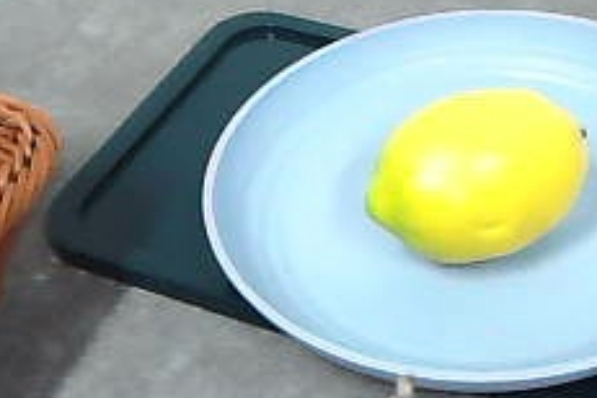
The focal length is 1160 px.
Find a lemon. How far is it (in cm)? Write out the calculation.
Position in the image: (476, 177)
Opposite edges: (373, 177), (585, 177)
Span in the image = 585 - 373 = 212 px
Actual span ≈ 7.1 cm
Depth = focal length * actual span / span in the image = 1160 * 7.1 / 212 = 38.8 cm
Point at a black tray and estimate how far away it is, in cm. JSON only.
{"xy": [135, 187], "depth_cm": 46.0}
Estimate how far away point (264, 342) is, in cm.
40.4
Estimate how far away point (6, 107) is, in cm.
41.1
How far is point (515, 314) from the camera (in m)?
0.389
